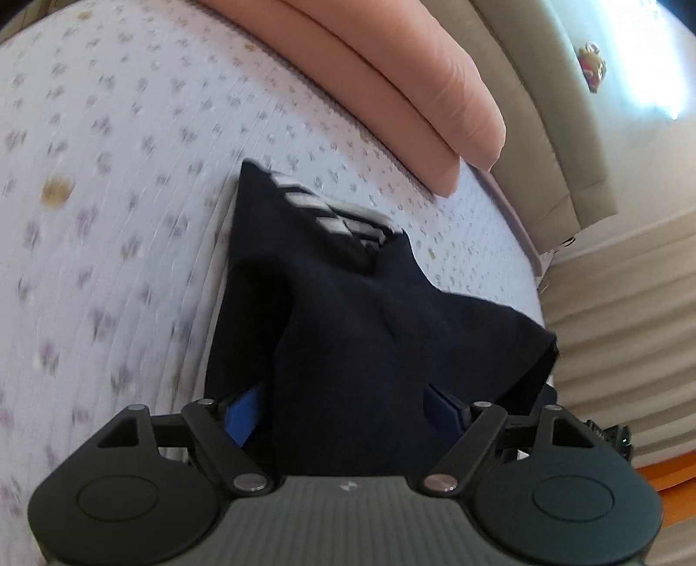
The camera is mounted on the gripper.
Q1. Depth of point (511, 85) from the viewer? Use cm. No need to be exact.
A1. 81 centimetres.

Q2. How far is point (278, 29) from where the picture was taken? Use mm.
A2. Estimated at 310 millimetres.

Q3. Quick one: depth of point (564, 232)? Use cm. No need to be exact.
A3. I'd estimate 137 centimetres.

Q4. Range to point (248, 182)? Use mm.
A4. Roughly 223 millimetres.

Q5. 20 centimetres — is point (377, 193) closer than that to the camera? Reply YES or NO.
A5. NO

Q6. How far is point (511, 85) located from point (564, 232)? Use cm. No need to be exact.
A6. Looks like 88 centimetres.

